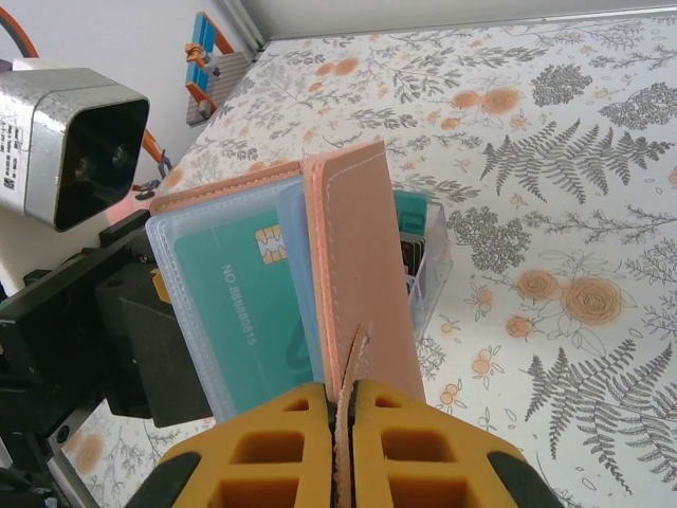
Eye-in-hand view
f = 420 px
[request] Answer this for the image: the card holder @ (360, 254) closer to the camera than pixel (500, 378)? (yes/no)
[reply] yes
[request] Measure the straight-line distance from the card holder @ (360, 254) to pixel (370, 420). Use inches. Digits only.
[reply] 1.6
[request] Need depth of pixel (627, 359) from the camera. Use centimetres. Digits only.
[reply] 29.2
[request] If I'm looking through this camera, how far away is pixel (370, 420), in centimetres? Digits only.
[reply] 7.3
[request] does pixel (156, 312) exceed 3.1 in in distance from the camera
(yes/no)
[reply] yes
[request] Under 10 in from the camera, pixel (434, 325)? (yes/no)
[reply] no
